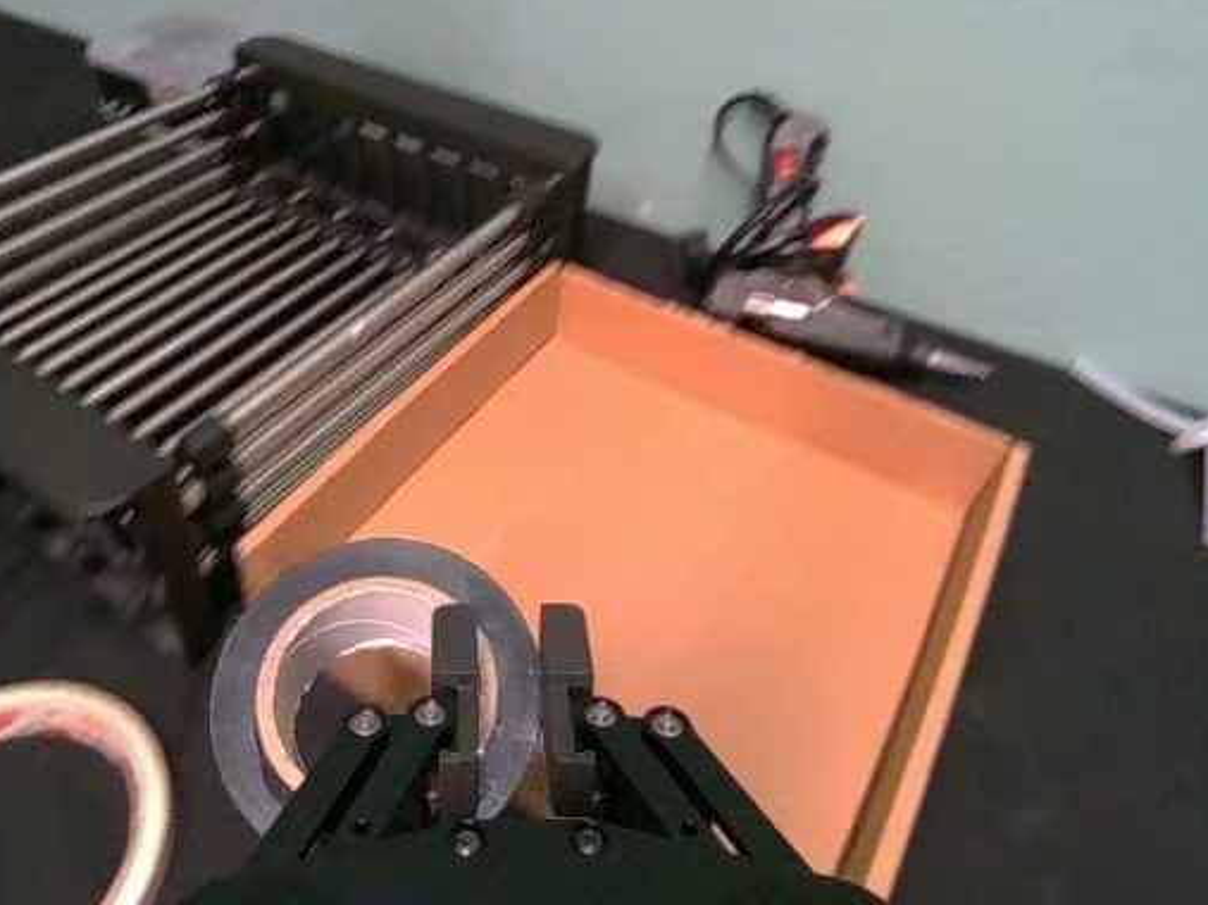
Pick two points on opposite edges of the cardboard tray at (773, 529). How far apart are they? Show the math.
Actual size ≈ 20.3 cm
Edge pixels: (361, 432), (960, 672)
Size in the image = √((960 - 361)² + (672 - 432)²) = 645 px
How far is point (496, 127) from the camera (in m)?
0.428
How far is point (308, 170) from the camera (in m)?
0.522
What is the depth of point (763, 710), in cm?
29.8
